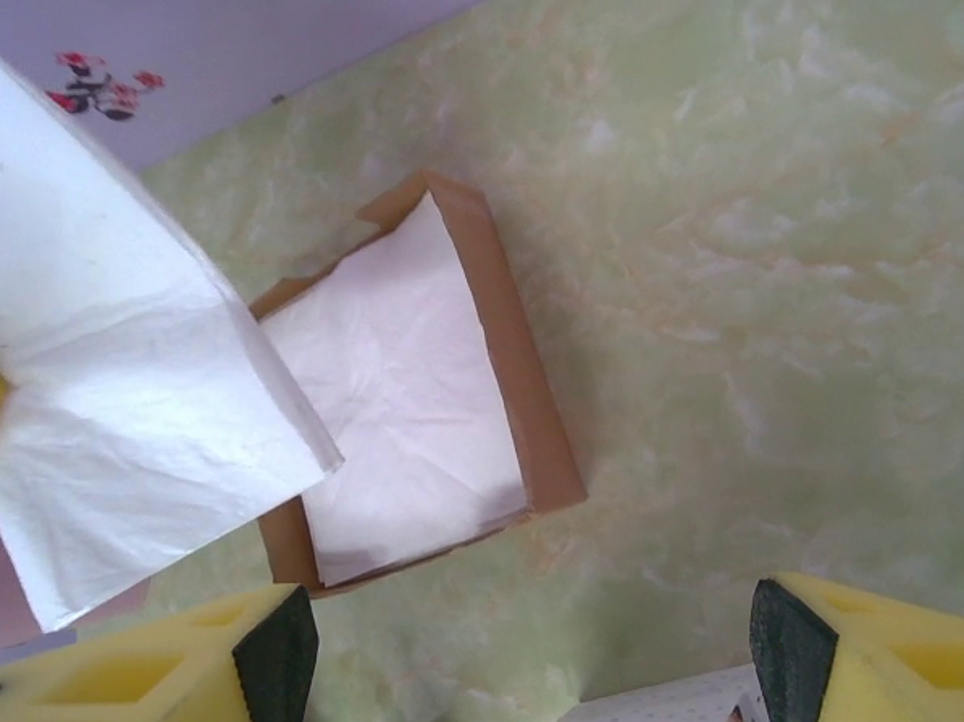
Relative to the jaws, the side-to-side position of the lifted napkin at <129, 378> is 157 millimetres left.
Relative to the camera, the lifted napkin at <129, 378> sits at a depth of 247 millimetres.
The along-axis distance from the fingertips to the brown box at <525, 401> works out to 228 millimetres.
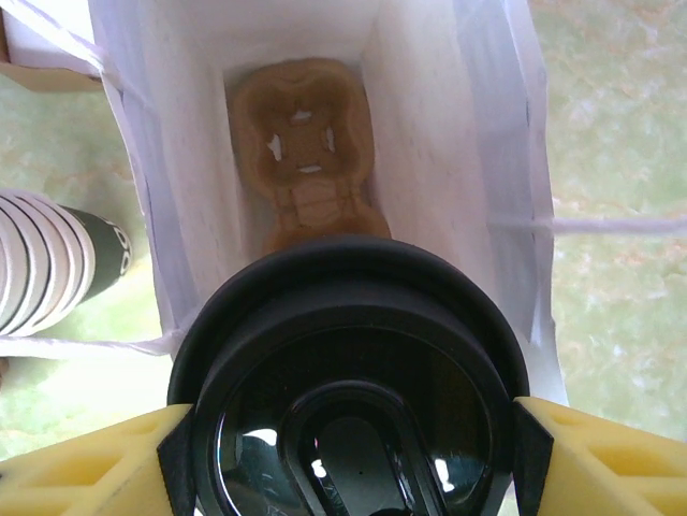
Relative to the jaws, the side-to-side position of the takeout coffee at <349, 398> is 1 millimetre left.
Relative to the camera, the takeout coffee at <349, 398> sits at a depth of 83 millimetres.
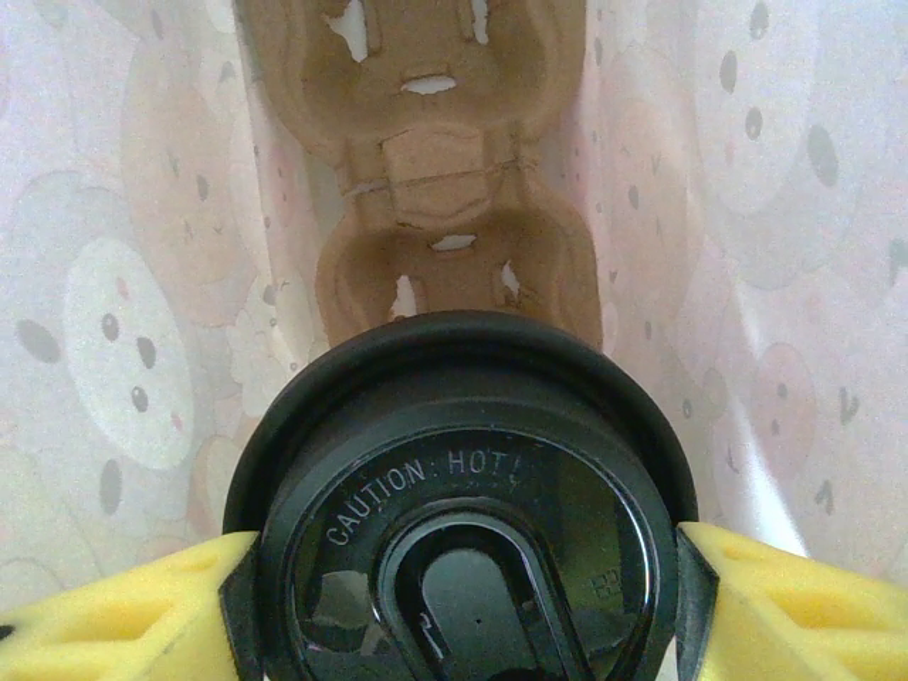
Relative to the camera, the takeout coffee at <461, 497> sits at a depth of 81 millimetres.
